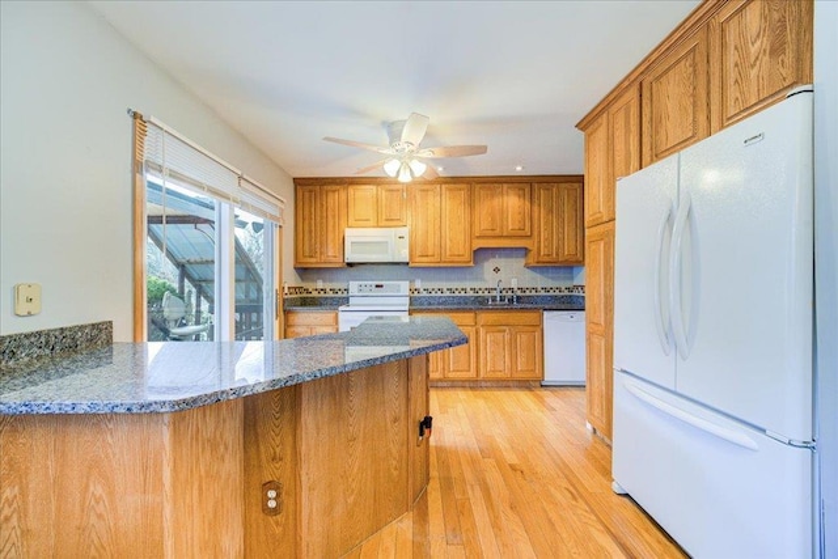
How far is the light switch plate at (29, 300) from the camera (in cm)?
127.1
